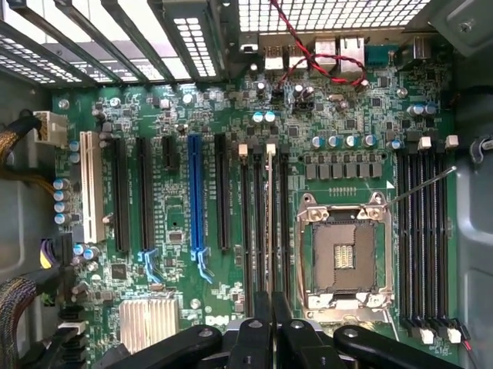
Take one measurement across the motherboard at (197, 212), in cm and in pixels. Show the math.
Real size ≈ 31.7 cm
Edge pixels: (57, 214), (455, 209)
Size in the image = sqrt((455 - 57)^2 + (214 - 209)^2) = 398 px
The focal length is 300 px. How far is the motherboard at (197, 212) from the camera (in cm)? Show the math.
Depth = focal length * real size / size in the image = 300 * 31.7 / 398 = 23.9 cm
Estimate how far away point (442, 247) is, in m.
0.24
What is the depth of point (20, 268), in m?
0.21
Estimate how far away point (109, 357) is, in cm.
19.6
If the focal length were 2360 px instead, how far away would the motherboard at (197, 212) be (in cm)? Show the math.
Depth = focal length * real size / size in the image = 2360 * 31.7 / 398 = 188.0 cm
